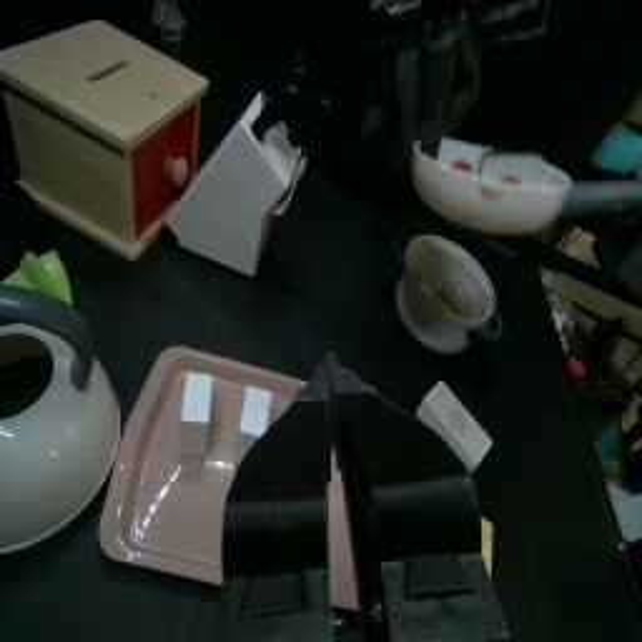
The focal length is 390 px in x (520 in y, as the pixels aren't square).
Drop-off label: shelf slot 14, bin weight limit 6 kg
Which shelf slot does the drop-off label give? Slot 14
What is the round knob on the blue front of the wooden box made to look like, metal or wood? The knob looks like wood, but the front of the box is red, not blue.
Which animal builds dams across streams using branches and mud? Beavers build dams from branches and mud.
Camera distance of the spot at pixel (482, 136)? 26.4in
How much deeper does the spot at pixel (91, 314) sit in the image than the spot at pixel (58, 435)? 4.6in
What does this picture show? A black gripper reaches over a dark table with a pink tray holding white blocks, a kettle, a wooden box with a red front, and toy-like cookware.
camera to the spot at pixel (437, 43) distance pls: 10.3in
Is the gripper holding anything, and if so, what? Nothing that can be seen
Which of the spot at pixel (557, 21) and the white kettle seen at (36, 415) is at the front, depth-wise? the white kettle seen at (36, 415)
